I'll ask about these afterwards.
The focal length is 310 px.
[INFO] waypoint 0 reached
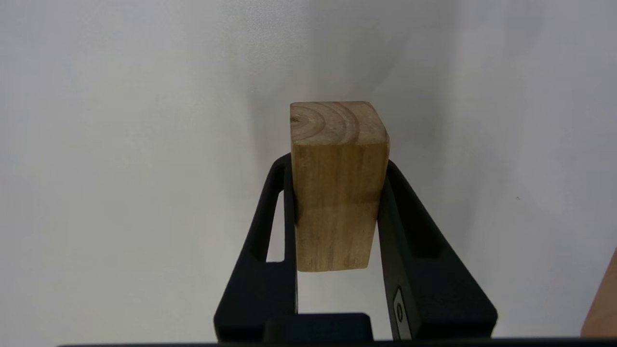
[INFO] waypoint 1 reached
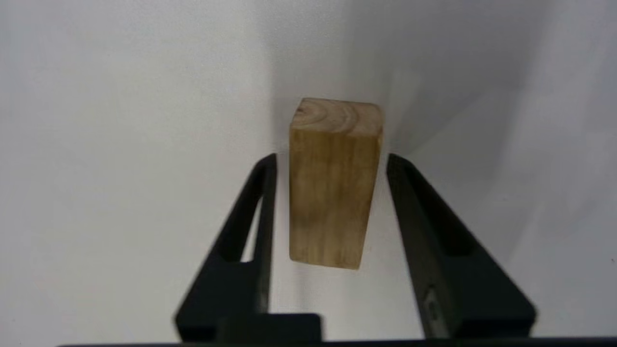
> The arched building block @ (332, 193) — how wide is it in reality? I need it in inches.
1.2 inches
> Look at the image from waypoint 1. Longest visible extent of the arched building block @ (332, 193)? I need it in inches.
2.7 inches
